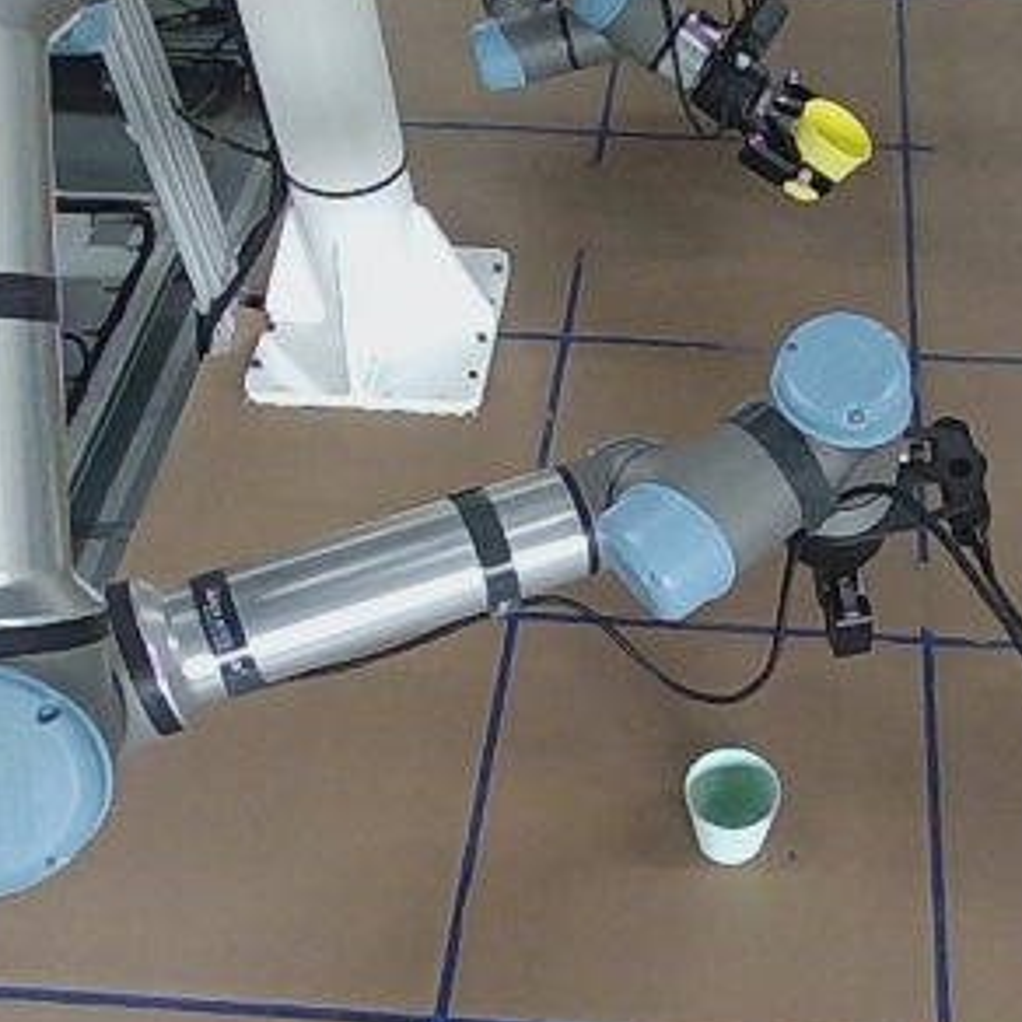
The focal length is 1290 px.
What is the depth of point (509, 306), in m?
1.507
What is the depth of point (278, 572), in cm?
76.7
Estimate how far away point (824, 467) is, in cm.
71.7
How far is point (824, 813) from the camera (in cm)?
112.7
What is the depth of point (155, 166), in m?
1.294
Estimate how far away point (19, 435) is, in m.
0.585
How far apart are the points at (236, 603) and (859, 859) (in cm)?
57.8
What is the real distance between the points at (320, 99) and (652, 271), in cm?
47.4
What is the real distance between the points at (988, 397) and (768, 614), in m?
0.398
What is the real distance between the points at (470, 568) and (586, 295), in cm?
81.8
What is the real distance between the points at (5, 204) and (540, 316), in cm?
97.6
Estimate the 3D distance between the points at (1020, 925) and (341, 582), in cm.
62.7
